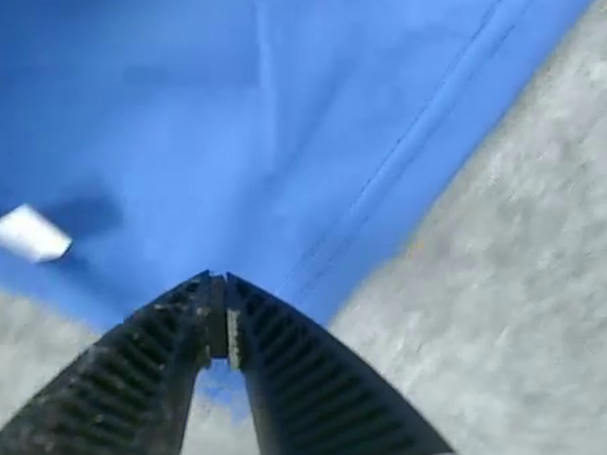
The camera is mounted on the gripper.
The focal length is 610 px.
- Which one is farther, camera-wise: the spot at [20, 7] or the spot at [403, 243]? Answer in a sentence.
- My answer is the spot at [403, 243].
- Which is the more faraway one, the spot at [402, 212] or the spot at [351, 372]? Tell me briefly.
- The spot at [402, 212].
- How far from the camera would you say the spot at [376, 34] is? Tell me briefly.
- Depth: 15.9 cm.
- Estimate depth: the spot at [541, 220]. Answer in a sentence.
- I'd estimate 18.0 cm.
